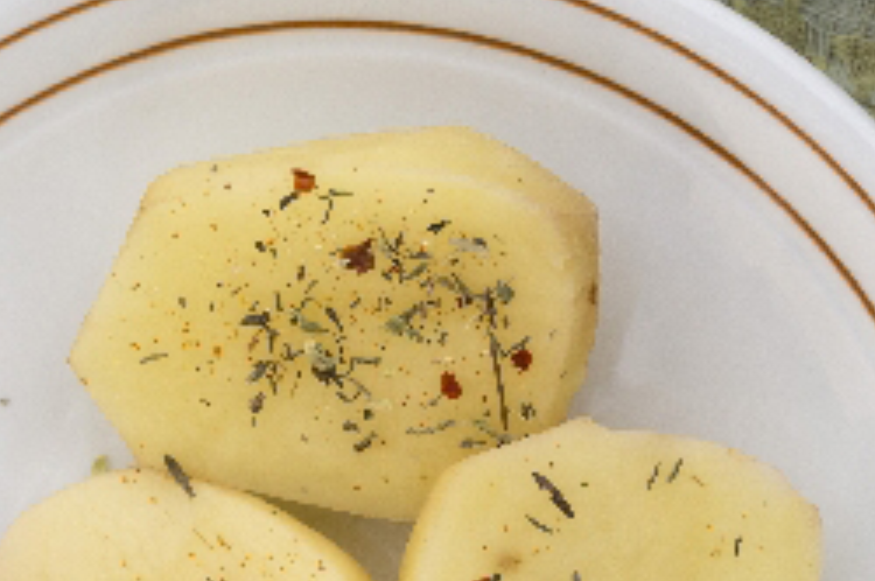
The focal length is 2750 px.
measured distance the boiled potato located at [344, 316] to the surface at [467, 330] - 16 millimeters
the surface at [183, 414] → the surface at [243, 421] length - 8 millimeters
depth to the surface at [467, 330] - 352 millimeters
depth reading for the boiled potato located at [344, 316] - 354 millimeters
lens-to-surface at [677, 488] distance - 348 millimeters
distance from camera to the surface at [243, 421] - 357 millimeters
